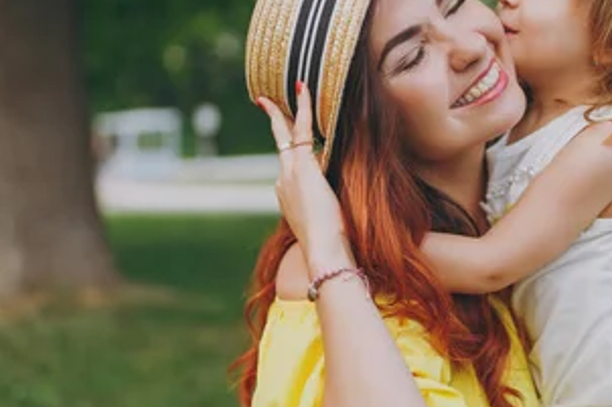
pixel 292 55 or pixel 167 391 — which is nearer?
pixel 292 55

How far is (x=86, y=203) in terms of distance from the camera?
945cm

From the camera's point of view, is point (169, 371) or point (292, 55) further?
point (169, 371)

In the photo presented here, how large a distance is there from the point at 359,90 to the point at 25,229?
24.4 feet

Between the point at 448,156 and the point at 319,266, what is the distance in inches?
13.8

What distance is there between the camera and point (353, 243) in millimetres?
1987

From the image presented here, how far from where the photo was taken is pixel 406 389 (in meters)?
1.81

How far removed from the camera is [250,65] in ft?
6.85

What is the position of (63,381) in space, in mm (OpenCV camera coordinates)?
(-1235, 911, 6894)

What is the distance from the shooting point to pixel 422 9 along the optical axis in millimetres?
2054

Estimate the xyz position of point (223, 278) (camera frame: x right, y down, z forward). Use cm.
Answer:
(-68, 63, 1119)

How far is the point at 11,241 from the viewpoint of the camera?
9.14 meters

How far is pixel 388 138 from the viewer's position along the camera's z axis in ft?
6.64

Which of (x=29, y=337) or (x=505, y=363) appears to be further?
(x=29, y=337)

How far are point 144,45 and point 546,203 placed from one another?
45.5 feet

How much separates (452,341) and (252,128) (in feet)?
131

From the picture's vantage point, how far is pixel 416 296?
2.00 metres

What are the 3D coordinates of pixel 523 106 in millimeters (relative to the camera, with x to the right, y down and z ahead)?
(348, -155, 2107)

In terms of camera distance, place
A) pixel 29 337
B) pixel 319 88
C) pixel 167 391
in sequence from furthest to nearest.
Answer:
pixel 29 337, pixel 167 391, pixel 319 88

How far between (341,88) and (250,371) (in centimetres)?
68

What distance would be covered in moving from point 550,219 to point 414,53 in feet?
1.08

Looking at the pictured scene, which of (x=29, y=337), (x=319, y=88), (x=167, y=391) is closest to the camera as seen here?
(x=319, y=88)

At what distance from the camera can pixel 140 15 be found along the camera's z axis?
1535cm
